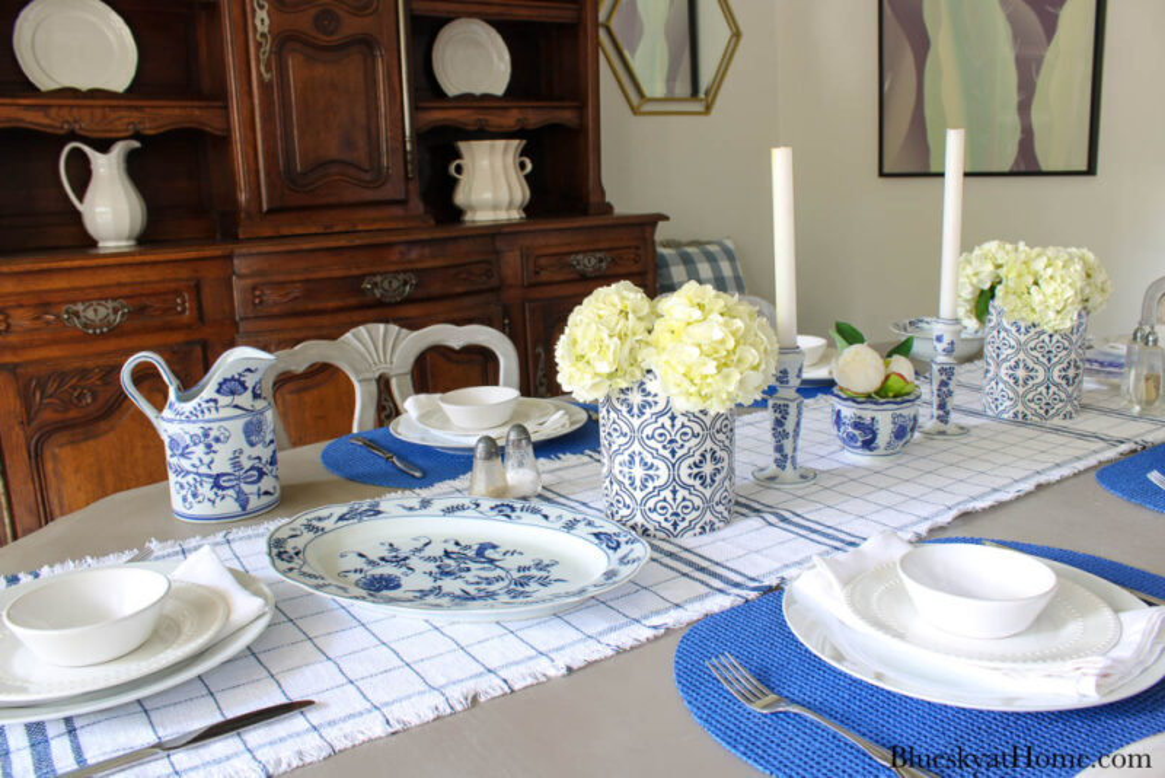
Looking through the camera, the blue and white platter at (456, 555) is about 1.57 m away.
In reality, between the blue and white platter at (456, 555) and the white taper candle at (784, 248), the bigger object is the blue and white platter.
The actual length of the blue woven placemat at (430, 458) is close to 0.35 m.
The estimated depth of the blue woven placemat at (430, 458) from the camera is 1.95 m.
